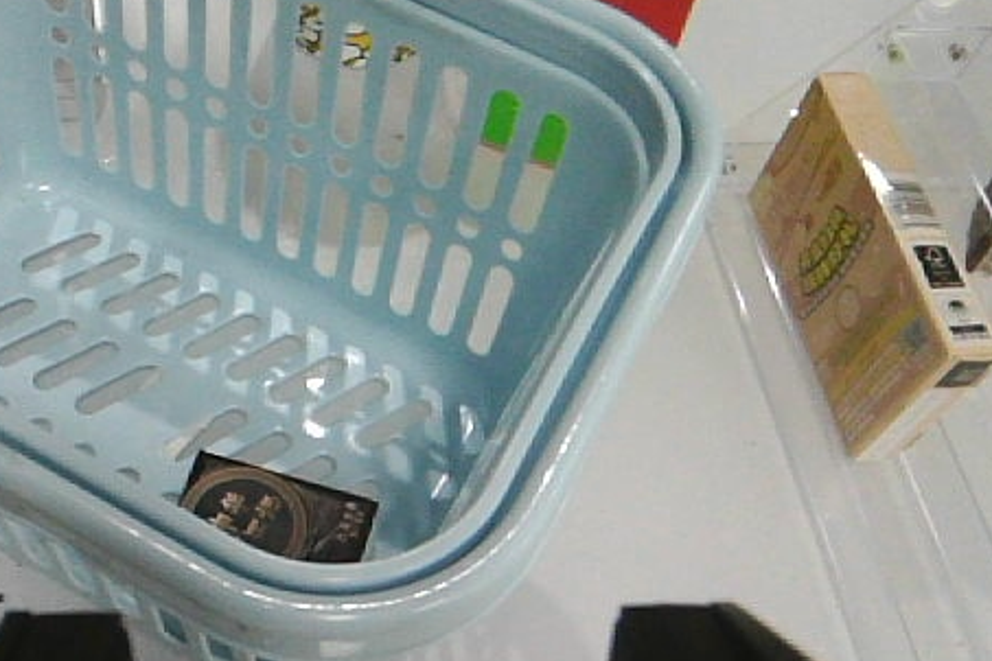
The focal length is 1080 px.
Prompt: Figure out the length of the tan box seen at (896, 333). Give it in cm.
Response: The real-world length of the tan box seen at (896, 333) comes to approximately 15.4 cm.

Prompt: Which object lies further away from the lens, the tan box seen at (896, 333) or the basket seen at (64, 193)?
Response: Between the tan box seen at (896, 333) and the basket seen at (64, 193), the more distant from the lens is the basket.

